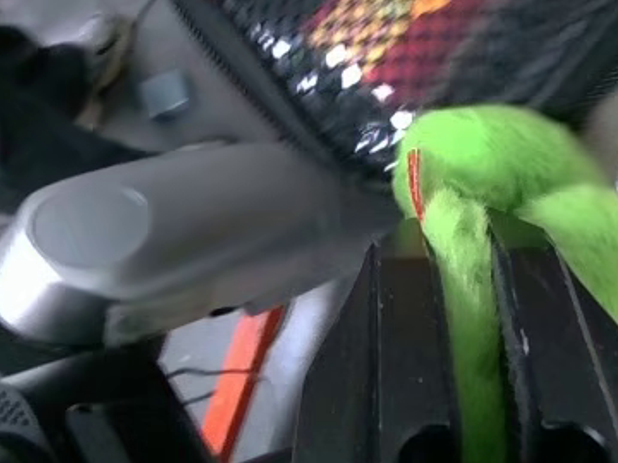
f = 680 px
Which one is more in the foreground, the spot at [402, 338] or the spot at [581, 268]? spot at [402, 338]
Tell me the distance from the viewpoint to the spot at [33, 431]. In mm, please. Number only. 258
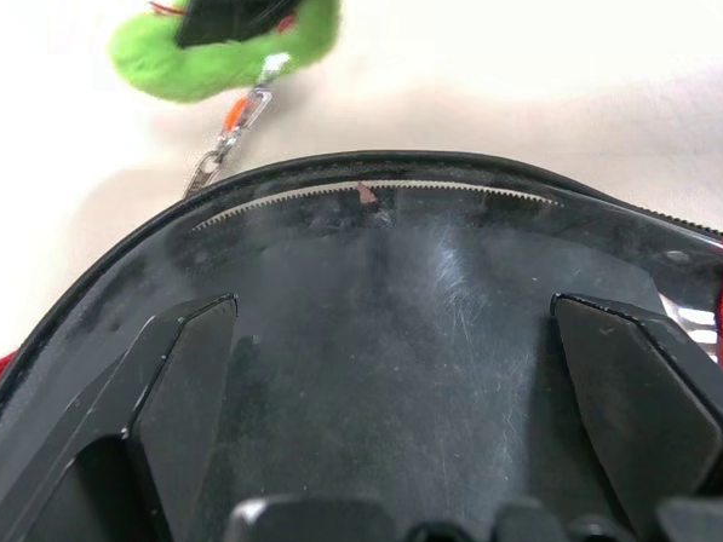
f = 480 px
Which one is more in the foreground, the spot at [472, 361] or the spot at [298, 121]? spot at [472, 361]
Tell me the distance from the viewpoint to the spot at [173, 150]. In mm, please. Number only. 170
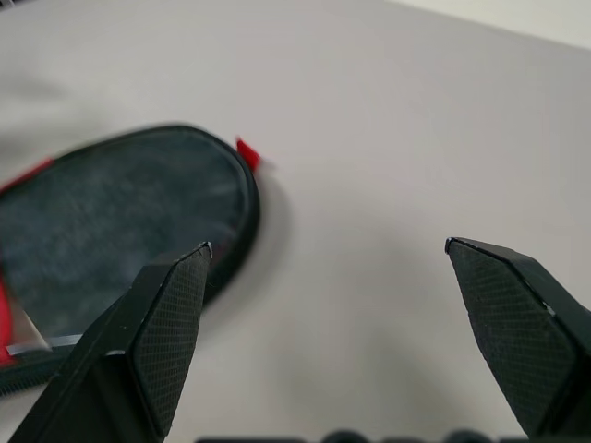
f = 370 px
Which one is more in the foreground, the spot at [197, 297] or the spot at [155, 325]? spot at [155, 325]
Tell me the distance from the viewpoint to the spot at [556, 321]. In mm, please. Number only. 63
